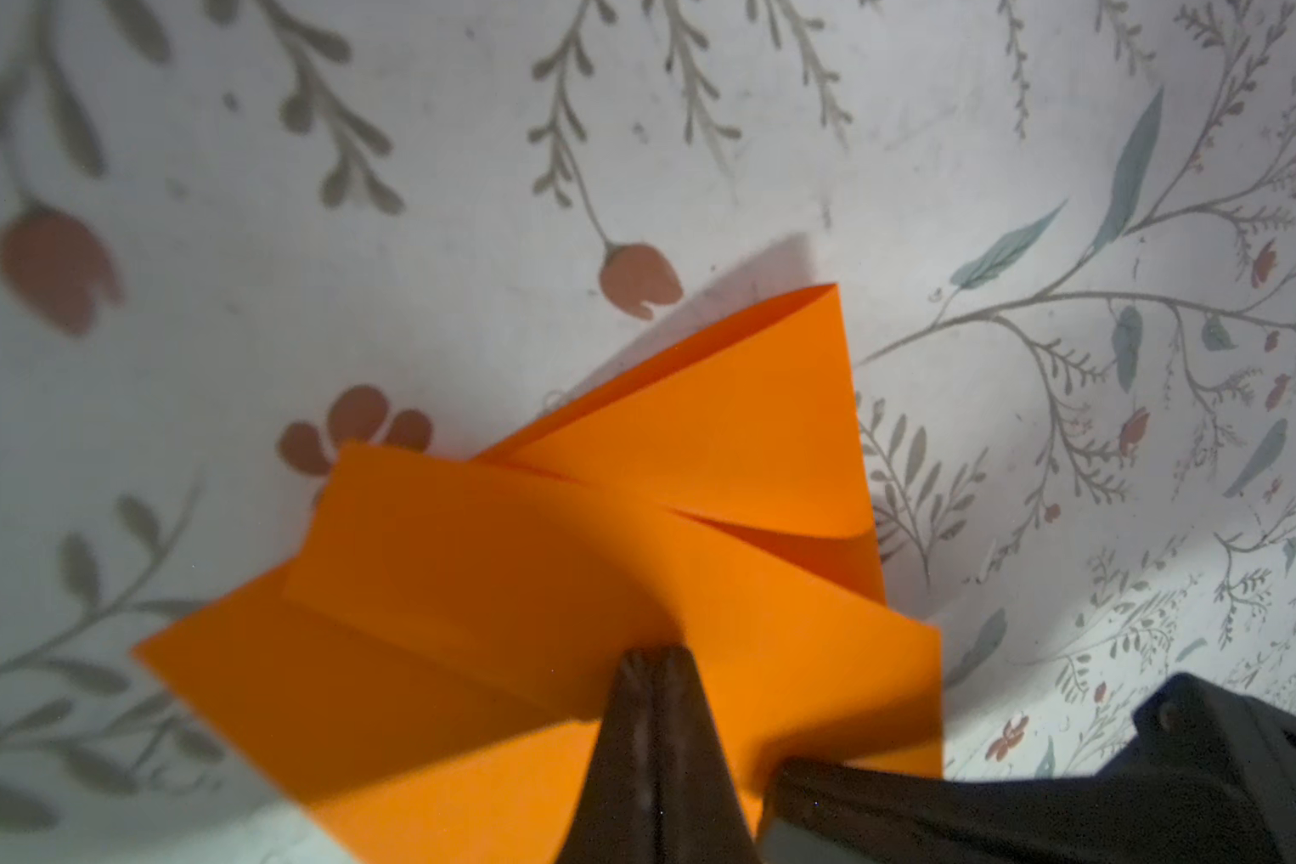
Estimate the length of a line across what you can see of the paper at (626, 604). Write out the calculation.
Actual size ≈ 10.1 cm
Opposite edges: (214, 726), (872, 532)
Size in pixels = √((872 − 214)² + (726 − 532)²) = 686 px
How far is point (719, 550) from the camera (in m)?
0.092
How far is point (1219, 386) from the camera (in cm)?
15.8
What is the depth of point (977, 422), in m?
0.116
